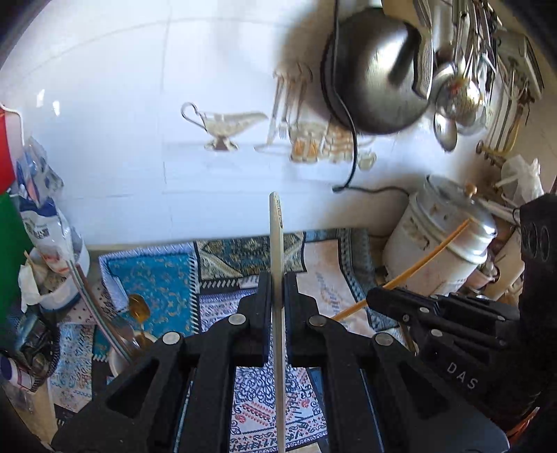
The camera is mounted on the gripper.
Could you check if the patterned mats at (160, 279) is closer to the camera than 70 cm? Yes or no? yes
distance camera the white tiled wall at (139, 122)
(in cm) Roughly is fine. approximately 25 cm
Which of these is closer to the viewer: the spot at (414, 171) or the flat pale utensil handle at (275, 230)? the flat pale utensil handle at (275, 230)
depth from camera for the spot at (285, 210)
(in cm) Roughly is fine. approximately 43 cm
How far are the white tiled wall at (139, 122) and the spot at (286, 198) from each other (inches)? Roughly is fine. approximately 12 in
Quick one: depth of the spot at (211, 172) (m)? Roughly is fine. approximately 0.34 m
